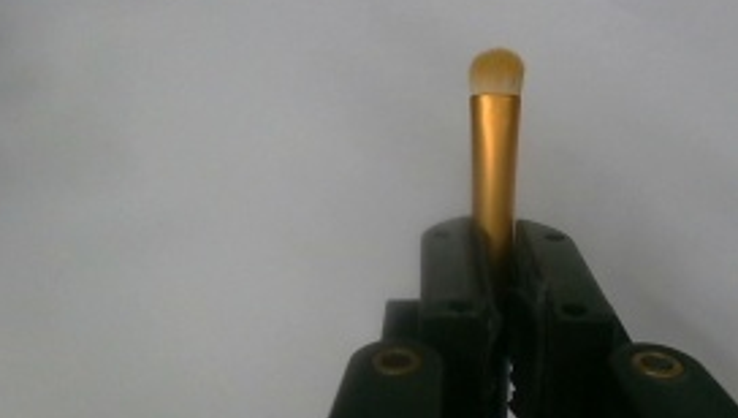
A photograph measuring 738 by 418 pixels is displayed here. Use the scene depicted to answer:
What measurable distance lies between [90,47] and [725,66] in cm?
24.1

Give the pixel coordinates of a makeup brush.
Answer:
(497, 139)

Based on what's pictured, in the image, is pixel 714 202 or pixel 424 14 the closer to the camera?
pixel 714 202

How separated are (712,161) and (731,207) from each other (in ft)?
0.054

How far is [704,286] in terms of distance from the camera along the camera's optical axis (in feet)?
0.546

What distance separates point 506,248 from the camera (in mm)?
84

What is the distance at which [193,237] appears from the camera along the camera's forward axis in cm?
21.1

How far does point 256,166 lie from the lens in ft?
0.710

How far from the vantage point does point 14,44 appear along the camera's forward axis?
10.41 inches

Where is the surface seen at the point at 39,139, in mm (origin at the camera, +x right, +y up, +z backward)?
(-125, 26, -242)

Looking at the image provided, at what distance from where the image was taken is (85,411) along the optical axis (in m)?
0.196

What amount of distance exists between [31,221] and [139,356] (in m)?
0.071

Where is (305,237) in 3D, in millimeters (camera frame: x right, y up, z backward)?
(-21, -10, -202)

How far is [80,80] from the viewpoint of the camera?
24.9 centimetres

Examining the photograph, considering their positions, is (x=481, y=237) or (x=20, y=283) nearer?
(x=481, y=237)

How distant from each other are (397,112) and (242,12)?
8.1cm

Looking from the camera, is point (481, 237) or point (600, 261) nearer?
point (481, 237)

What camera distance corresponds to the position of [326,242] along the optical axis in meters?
0.199
